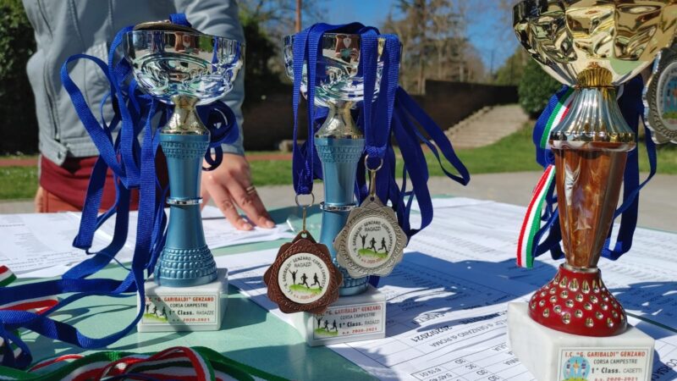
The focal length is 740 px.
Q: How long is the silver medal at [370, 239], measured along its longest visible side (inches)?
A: about 3.0 inches
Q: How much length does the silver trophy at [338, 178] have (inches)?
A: about 8.7 inches
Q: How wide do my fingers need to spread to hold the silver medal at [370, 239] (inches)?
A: about 1.9 inches
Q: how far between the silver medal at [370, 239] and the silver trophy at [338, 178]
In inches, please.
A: about 2.0 inches
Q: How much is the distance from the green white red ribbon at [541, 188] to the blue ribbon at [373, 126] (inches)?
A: about 5.6 inches
